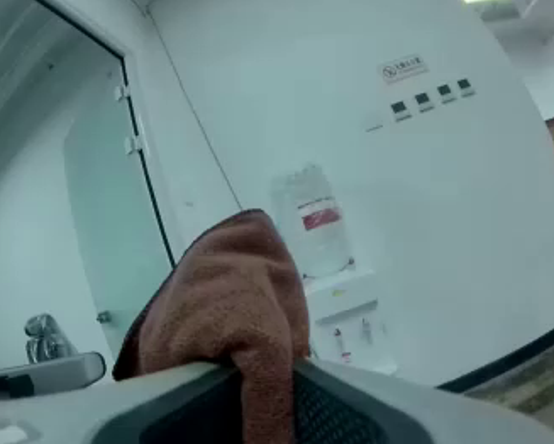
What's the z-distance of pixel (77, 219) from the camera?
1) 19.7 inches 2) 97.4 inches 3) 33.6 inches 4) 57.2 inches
4
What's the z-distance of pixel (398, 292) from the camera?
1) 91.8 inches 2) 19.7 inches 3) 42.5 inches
3
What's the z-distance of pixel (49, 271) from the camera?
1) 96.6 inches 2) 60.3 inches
2
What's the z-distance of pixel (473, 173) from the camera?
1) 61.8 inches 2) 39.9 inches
2
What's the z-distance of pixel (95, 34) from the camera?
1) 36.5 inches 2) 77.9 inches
1
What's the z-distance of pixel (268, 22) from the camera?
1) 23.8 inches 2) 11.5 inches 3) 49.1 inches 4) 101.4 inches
3
